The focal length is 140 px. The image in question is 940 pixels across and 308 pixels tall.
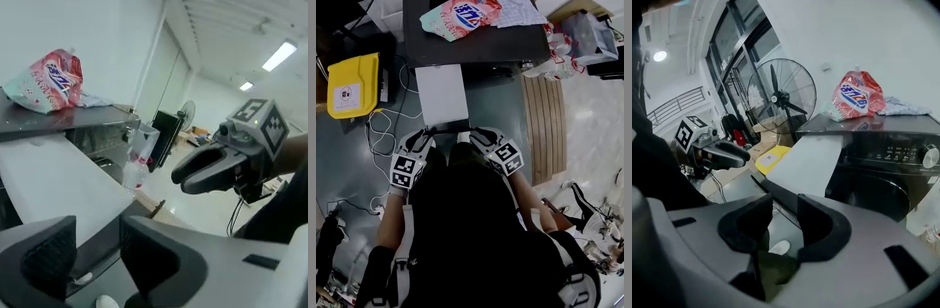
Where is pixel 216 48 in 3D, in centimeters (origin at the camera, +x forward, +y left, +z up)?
(331.7, -175.8, 254.6)

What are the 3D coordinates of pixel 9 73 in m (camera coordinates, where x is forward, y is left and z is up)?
(0.493, 0.816, 0.502)

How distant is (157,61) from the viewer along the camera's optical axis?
255.5 cm

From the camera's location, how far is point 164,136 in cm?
245.6

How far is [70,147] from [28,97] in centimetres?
17.9

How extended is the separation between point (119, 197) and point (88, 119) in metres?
0.272

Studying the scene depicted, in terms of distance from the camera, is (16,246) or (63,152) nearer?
(16,246)

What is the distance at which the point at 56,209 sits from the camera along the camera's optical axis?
164 millimetres

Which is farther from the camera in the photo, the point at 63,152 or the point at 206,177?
the point at 63,152

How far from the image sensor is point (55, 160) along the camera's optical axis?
23.9cm

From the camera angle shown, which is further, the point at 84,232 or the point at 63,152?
the point at 63,152

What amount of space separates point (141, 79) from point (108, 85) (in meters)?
0.746

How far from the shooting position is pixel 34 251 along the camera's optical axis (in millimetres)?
49

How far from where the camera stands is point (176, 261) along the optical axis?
0.060 meters

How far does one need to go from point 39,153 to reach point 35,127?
6.1 cm

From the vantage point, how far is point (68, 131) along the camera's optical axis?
312 mm

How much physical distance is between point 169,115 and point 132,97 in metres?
0.684

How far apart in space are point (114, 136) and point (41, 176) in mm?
327

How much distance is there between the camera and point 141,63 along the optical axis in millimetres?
1859

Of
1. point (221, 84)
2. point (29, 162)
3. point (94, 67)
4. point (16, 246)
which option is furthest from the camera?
point (221, 84)

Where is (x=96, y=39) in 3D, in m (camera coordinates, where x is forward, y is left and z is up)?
(0.986, 0.416, 1.016)

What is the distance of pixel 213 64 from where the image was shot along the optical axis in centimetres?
445.9

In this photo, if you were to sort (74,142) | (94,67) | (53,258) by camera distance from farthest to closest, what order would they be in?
(94,67) → (74,142) → (53,258)
